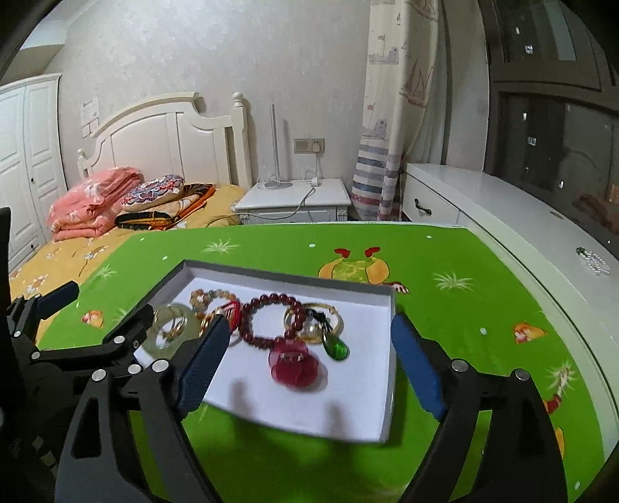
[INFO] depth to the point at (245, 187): 53.6 inches
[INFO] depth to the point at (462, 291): 11.2 inches
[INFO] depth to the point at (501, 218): 13.9 inches
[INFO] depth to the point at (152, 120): 43.0 inches
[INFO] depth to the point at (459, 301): 10.6 inches
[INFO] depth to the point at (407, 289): 11.7 inches
